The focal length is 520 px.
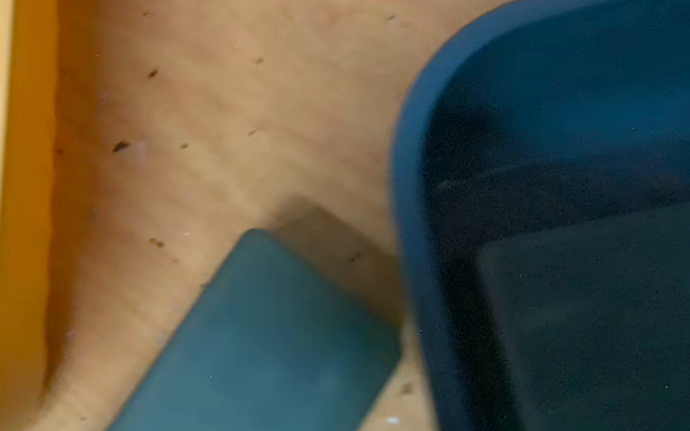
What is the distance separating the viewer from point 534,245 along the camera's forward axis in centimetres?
18.6

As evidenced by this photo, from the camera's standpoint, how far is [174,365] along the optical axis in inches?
6.66

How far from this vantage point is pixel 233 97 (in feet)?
0.717

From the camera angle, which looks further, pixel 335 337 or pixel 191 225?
pixel 191 225

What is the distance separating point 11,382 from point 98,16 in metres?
0.160

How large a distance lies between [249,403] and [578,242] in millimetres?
116

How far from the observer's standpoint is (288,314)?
176 mm

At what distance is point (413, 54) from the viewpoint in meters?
0.228

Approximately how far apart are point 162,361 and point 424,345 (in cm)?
8.9

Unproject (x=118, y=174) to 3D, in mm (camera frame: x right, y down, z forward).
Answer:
(-97, -17, 207)

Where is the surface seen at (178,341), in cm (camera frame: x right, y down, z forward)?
(-5.7, 4.0, 17.0)

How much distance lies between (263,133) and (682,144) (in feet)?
0.496

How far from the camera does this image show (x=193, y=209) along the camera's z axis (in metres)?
0.207

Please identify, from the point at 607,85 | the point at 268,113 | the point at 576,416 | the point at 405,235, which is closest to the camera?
the point at 405,235

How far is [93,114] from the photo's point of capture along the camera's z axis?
0.212 metres

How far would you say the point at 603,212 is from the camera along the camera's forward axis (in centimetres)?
20.9

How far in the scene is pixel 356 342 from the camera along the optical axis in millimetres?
176

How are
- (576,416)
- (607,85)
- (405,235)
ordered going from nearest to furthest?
1. (405,235)
2. (576,416)
3. (607,85)

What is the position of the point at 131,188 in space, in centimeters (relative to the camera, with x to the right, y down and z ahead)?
(-9.1, -1.1, 20.6)

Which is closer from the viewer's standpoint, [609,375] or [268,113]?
[609,375]

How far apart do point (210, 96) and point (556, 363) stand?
155 millimetres

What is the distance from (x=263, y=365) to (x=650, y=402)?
113 millimetres

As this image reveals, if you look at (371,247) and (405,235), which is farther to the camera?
(371,247)
